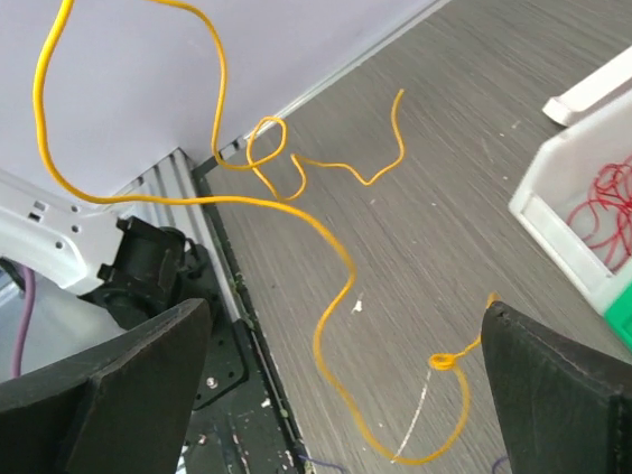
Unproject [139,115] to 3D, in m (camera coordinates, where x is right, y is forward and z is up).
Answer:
(-0.246, 0.703, 0.169)

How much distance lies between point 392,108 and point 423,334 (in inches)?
11.57

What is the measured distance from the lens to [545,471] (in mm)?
96

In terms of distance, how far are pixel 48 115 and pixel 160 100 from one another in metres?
0.141

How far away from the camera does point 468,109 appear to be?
52.8 cm

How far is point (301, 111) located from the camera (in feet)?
2.180

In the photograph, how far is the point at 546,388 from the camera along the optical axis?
0.315 feet

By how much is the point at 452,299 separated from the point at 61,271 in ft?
1.074

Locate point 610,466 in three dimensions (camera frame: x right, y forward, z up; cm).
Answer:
(4.6, 7.1, -3.6)

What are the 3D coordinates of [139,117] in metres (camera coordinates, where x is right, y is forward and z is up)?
(-0.246, 0.704, 0.168)

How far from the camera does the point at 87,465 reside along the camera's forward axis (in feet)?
0.273

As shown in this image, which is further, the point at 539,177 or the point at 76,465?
the point at 539,177

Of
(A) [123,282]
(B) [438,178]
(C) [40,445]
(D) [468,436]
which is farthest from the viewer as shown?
(B) [438,178]

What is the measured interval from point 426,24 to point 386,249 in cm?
34.1

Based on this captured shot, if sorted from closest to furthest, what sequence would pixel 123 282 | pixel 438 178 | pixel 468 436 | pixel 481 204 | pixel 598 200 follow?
1. pixel 468 436
2. pixel 598 200
3. pixel 123 282
4. pixel 481 204
5. pixel 438 178

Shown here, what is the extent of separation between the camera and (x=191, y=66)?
2.233 ft

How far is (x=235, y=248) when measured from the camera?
1.920ft

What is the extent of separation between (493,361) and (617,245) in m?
0.311

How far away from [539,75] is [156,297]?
0.447 metres

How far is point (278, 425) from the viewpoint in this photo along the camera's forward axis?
17.23 inches

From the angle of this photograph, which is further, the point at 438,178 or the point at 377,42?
the point at 377,42

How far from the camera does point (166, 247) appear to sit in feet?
1.508

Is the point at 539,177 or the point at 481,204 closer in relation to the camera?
the point at 539,177
